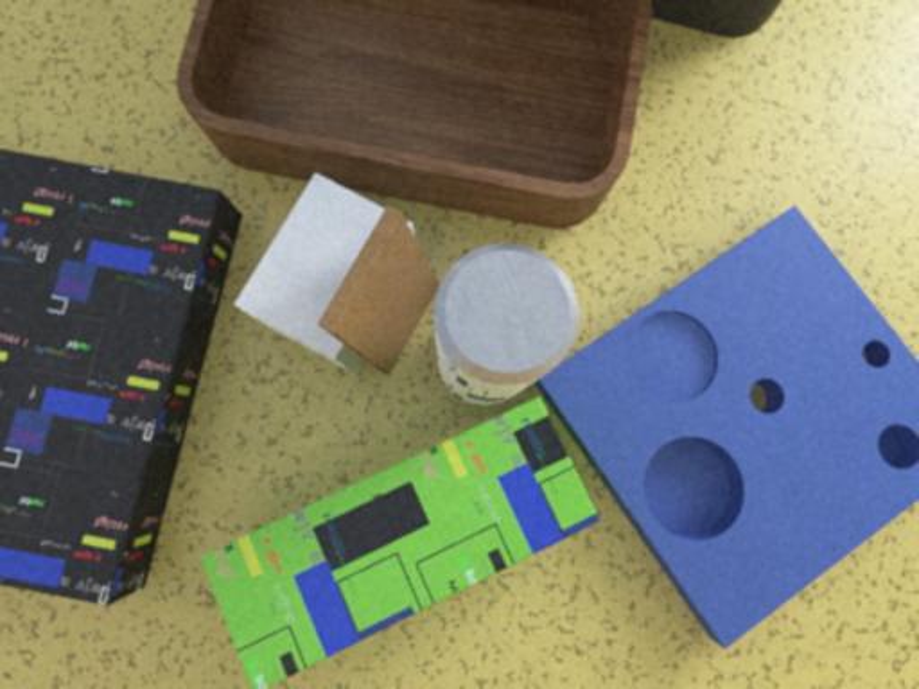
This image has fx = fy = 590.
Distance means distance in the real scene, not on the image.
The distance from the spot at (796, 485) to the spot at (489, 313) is 22.0 cm.
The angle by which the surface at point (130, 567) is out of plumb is 0°.
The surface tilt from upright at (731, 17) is 0°.
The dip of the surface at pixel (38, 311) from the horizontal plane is 0°.
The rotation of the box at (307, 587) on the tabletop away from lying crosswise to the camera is 25°.
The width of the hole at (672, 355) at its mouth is 5.1 cm.
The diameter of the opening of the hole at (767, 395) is 2.0 cm.
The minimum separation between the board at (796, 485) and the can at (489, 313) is 0.5 cm.
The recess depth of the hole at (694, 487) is 1.7 cm.
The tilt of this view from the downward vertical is 9°.
